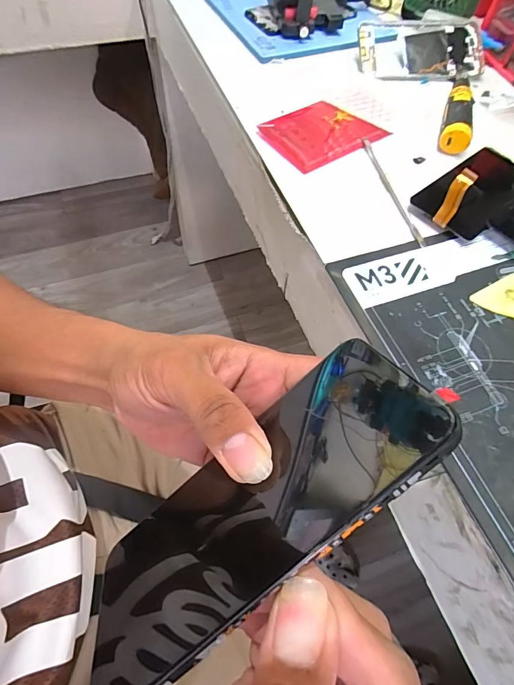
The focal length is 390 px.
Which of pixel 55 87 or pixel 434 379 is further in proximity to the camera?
pixel 55 87

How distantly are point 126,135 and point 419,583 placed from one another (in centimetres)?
154.9

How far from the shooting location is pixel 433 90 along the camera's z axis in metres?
0.484

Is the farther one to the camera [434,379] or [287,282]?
[287,282]

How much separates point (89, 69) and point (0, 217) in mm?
613

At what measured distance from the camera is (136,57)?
104.4 centimetres

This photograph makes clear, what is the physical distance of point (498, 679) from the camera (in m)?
0.266

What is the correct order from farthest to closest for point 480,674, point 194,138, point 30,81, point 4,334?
point 30,81 > point 194,138 > point 480,674 > point 4,334

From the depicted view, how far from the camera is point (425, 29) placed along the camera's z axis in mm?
515

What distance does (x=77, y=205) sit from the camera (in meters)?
1.420

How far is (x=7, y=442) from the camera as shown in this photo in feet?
0.930

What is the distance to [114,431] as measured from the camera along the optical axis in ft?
1.442

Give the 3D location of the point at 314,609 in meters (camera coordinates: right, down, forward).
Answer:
(0.018, 0.081, 0.117)

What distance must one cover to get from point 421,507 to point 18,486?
301 millimetres

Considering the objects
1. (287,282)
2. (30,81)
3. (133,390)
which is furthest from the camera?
(30,81)

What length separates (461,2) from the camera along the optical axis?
524 mm

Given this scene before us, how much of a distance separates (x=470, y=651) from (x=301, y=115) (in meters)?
0.541

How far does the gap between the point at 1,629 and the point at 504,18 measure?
827 millimetres

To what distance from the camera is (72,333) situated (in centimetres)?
25.0

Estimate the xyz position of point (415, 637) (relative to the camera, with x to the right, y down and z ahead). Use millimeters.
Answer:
(343, 638, 836)

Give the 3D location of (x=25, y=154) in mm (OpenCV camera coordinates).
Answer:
(-727, -591, 1214)

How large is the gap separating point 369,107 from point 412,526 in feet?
1.411

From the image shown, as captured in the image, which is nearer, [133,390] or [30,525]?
[133,390]
